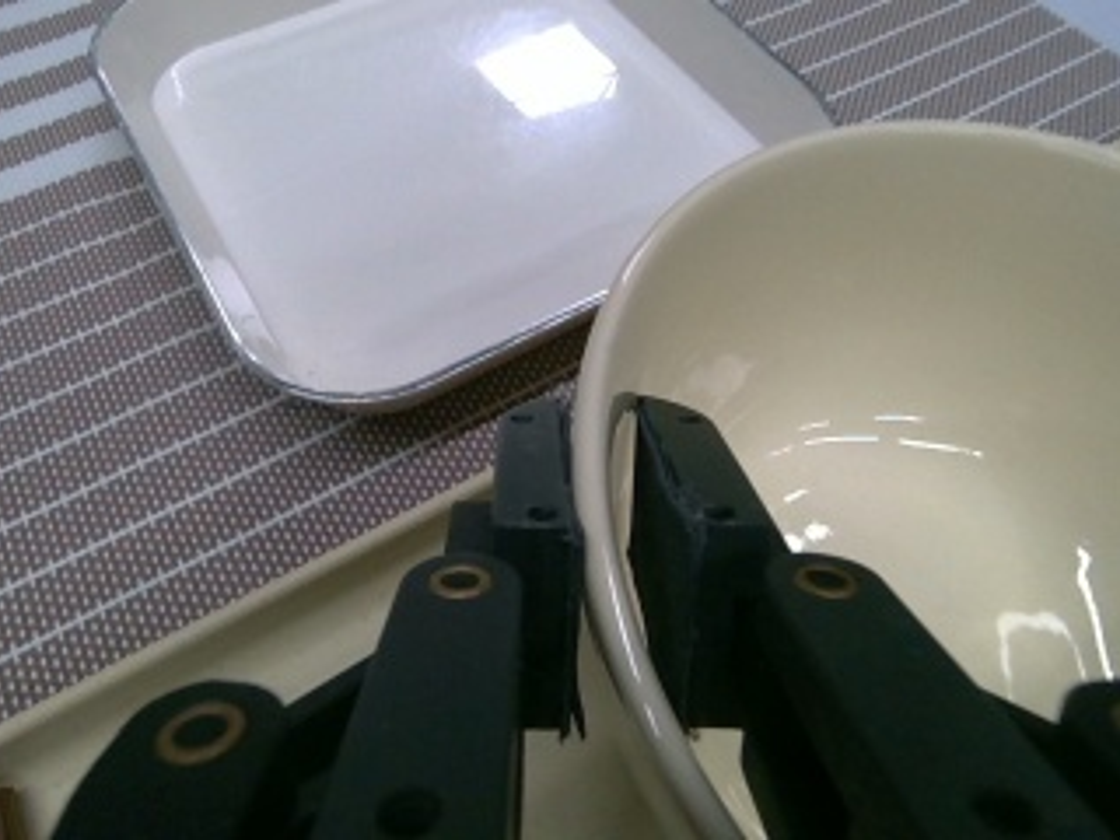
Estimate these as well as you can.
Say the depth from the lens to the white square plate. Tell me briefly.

7.4 inches or so.

